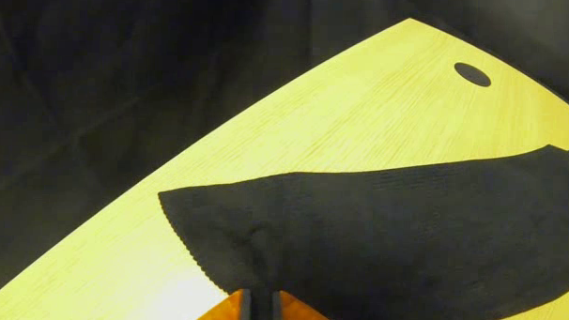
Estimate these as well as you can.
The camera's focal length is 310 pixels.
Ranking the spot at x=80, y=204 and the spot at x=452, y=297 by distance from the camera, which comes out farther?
spot at x=80, y=204
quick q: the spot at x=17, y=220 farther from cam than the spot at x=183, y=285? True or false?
True
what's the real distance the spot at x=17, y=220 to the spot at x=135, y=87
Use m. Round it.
0.29
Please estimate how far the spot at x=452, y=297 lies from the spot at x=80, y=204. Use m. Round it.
0.48
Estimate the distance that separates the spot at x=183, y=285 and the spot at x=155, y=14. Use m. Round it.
0.41
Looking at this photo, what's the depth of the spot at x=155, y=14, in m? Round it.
0.35
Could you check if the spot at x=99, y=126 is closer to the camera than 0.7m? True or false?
True
